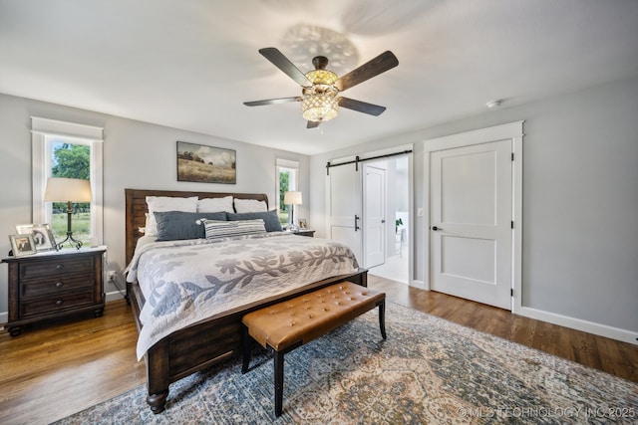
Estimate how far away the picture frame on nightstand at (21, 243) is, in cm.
225.8
